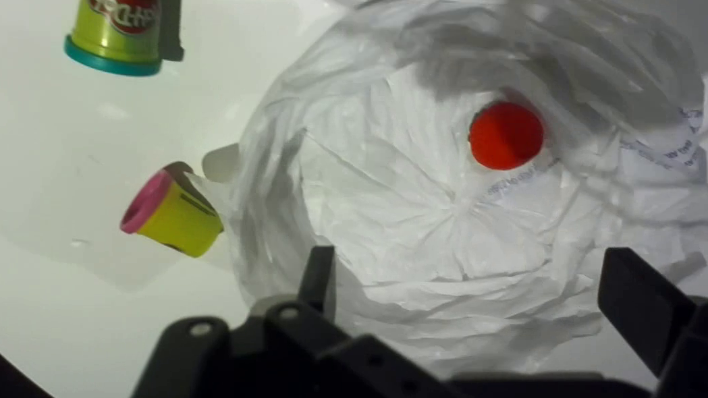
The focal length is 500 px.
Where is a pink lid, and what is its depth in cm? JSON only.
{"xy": [150, 195], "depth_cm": 33.3}
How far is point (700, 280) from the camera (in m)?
0.429
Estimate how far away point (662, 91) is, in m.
0.279
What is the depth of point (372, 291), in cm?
40.6
